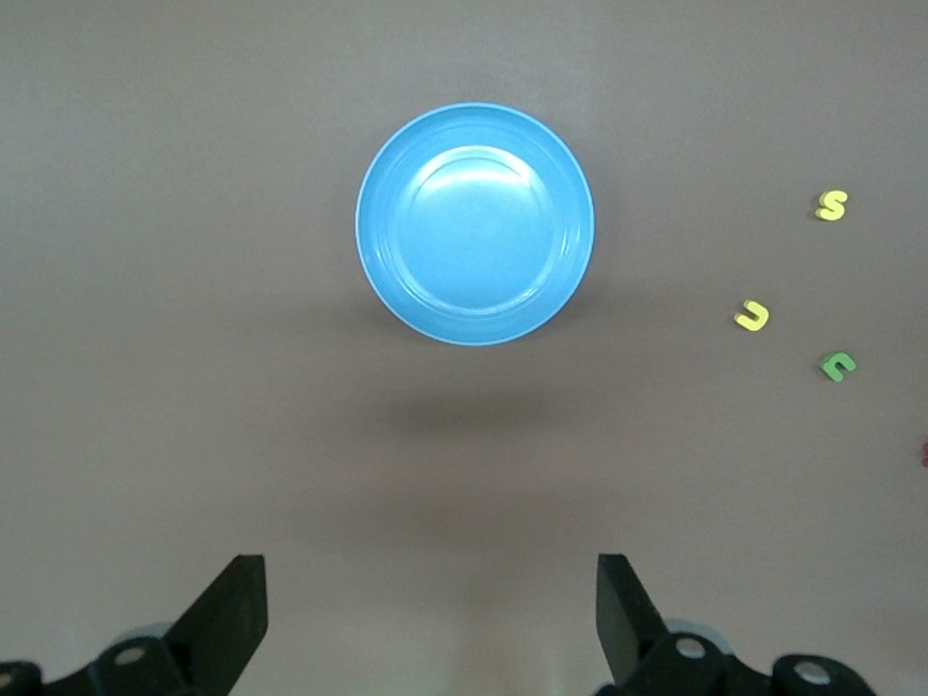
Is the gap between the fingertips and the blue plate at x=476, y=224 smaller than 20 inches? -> yes
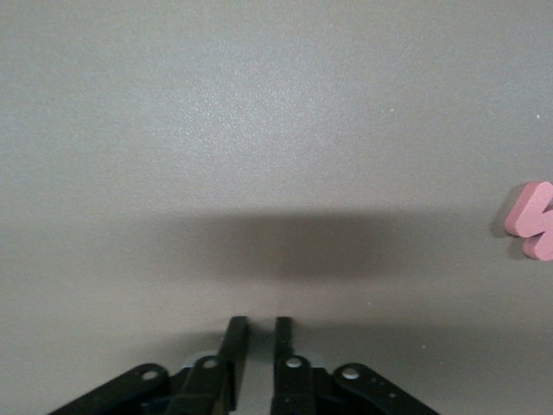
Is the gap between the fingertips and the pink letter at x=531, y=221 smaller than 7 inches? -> yes
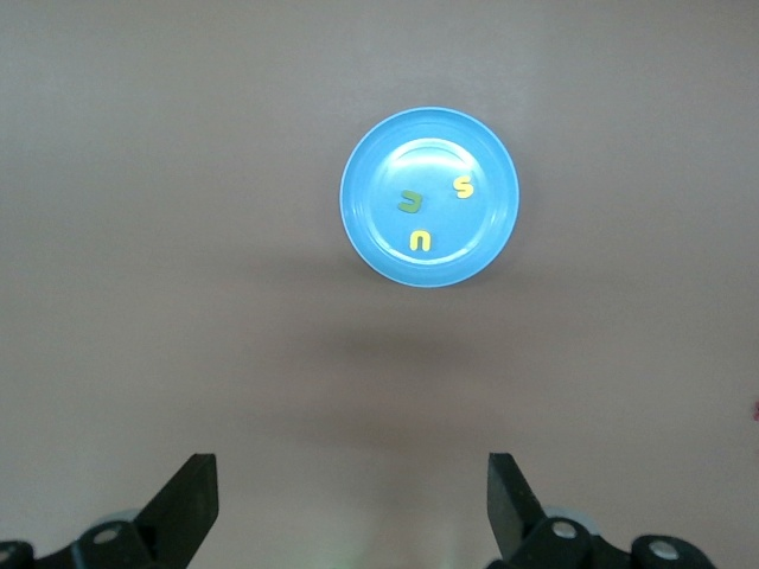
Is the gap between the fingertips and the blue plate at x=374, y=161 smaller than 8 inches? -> no
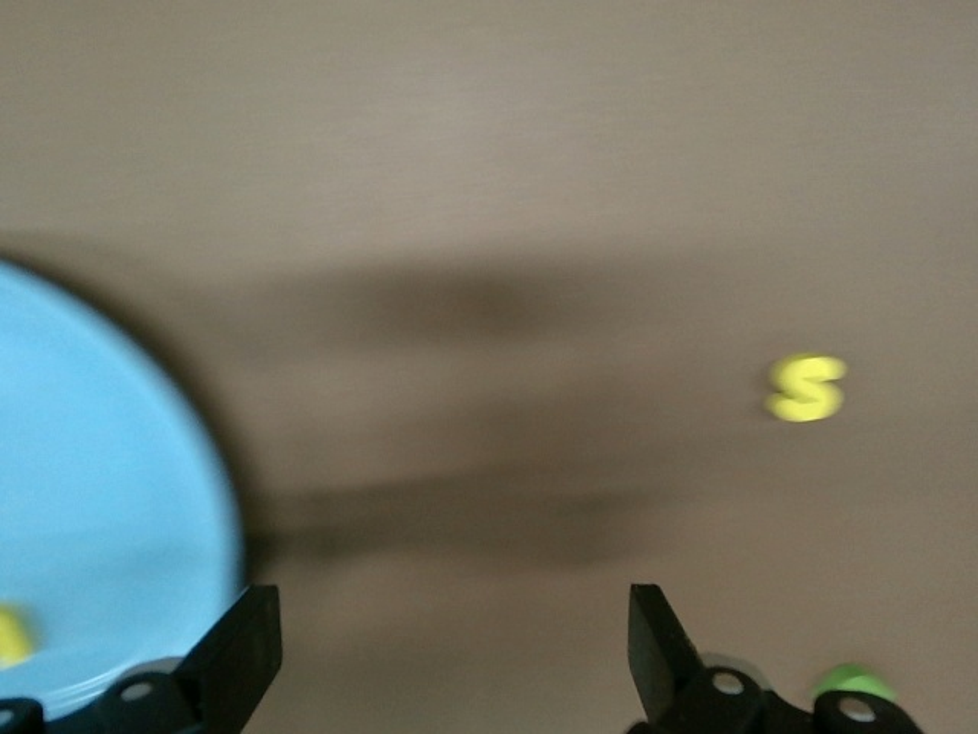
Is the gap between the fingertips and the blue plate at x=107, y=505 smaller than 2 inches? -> no
